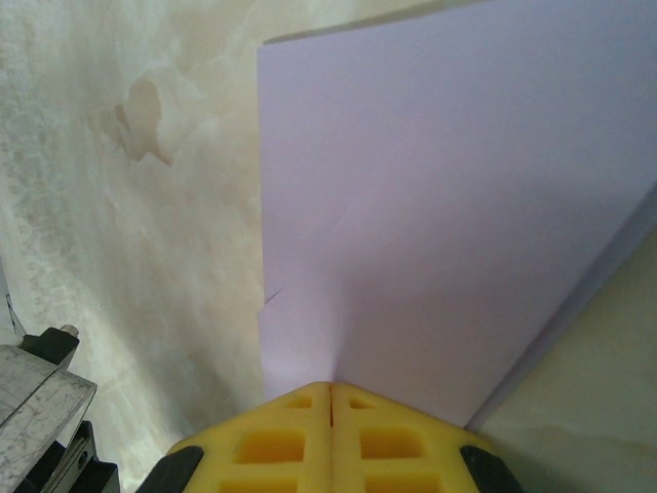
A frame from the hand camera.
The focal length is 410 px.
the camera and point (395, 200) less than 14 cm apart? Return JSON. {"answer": true}
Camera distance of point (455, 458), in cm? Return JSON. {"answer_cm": 6.1}
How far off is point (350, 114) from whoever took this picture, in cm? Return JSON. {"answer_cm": 7.3}
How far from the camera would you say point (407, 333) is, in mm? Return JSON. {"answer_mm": 75}
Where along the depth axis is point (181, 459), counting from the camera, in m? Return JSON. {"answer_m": 0.060}
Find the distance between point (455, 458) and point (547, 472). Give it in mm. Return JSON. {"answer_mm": 15}
